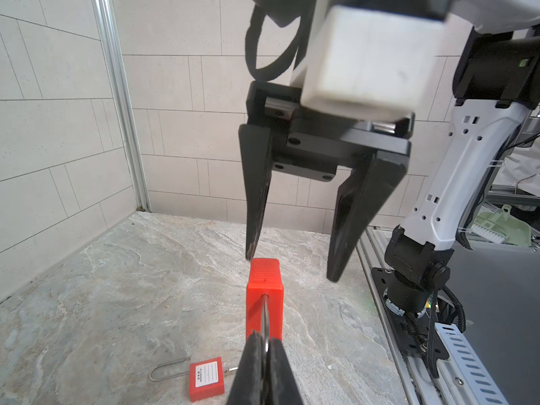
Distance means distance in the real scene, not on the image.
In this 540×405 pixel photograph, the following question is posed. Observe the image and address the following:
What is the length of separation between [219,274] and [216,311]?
0.328 feet

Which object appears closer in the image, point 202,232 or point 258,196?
point 258,196

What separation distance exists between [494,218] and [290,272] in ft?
2.36

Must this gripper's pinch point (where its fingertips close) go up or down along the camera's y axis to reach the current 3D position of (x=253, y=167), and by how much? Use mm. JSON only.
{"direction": "up", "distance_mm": 75}

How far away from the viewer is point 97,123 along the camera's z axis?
2.030 ft

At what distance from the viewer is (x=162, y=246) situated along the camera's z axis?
58.9 centimetres

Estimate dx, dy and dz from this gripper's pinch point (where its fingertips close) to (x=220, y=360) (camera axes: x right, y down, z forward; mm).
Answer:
(-67, 162, 227)

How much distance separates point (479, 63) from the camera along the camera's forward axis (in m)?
0.31

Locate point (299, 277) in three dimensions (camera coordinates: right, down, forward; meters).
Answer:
(0.066, 0.163, 0.516)

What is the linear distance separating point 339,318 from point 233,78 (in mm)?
619

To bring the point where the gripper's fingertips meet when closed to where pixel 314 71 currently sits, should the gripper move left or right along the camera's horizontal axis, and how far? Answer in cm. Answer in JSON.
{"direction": "right", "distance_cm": 1.8}

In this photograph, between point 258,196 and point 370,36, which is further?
point 258,196

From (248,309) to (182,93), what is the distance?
705 millimetres

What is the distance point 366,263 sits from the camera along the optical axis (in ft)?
1.87

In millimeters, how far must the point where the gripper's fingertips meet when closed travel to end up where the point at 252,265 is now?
57

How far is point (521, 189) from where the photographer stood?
1.01 m

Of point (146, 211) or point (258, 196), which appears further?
point (146, 211)

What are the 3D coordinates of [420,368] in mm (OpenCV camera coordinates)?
(233, 240, 351)

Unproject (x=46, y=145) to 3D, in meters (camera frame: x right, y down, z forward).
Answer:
(-0.511, -0.123, 0.495)

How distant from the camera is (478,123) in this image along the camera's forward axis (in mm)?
307

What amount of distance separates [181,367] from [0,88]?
585 millimetres

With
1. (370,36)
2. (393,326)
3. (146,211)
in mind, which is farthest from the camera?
(146,211)

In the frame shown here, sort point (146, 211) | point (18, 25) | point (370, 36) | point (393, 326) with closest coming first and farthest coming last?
point (370, 36)
point (393, 326)
point (18, 25)
point (146, 211)

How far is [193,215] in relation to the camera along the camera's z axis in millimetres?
820

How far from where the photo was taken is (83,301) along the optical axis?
1.369ft

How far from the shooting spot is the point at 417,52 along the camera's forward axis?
62 mm

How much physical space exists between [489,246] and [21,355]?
107.1 cm
